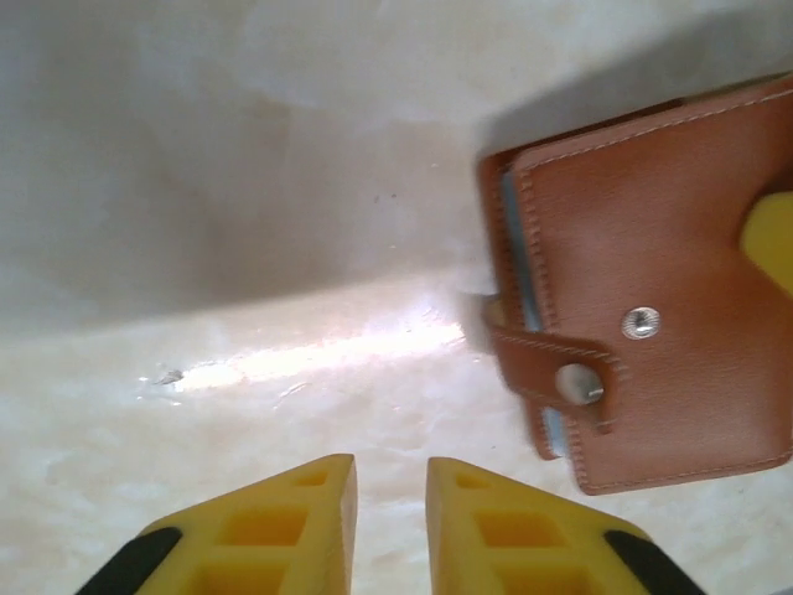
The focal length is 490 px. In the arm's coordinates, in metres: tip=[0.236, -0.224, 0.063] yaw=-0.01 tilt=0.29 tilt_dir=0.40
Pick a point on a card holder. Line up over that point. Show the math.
Card holder: at (669, 236)
Where the gripper would land: (344, 362)
Offset right in the picture ≈ 0.079 m
Offset up in the picture ≈ 0.039 m
Picture right, in the arm's axes = (cos(yaw), sin(yaw)) = (cos(-0.01), sin(-0.01)) = (1.000, -0.010)
Picture up, in the arm's axes = (-sin(yaw), cos(yaw)) = (0.010, 1.000)
Move = offset right * picture right + offset up * picture up = 0.079 * (1.000, -0.010) + 0.039 * (0.010, 1.000) = (0.079, 0.038) m
Target = tip + move = (0.236, -0.224) + (0.079, 0.038) = (0.315, -0.186) m
Distance to move = sqrt(0.079^2 + 0.038^2) = 0.088 m
Lined up before the move (within 0.02 m)? 0.088 >= 0.02, so no
